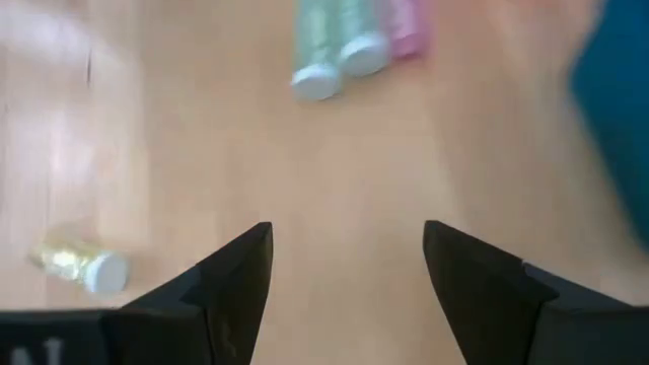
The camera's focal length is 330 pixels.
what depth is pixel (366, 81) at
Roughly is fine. ~20 cm
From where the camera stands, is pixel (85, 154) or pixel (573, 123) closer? pixel (573, 123)
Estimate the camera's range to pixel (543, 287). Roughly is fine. ~6 cm
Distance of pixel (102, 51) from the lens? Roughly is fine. ~26 cm
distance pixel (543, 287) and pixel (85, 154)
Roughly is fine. ~29 cm
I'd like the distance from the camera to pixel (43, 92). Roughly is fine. ~27 cm
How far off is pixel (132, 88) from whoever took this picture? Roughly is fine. ~25 cm
